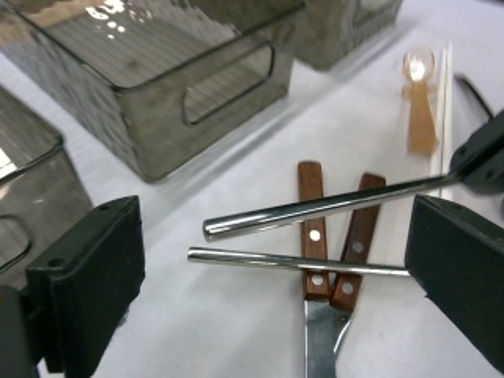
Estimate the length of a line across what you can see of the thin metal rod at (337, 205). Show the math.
Real size ≈ 12.2 cm
Endpoints: (203, 231), (457, 182)
Apparent size = √((457 − 203)² + (231 − 182)²) = 259 px
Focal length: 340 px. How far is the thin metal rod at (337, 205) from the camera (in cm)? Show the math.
Depth = focal length × real size / apparent size = 340 × 12.2 / 259 = 16.0 cm
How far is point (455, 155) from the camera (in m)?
0.164
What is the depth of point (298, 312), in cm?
18.2
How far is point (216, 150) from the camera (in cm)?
25.3
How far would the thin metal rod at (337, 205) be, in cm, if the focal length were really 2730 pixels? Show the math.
Depth = focal length × real size / apparent size = 2730 × 12.2 / 259 = 128.6 cm
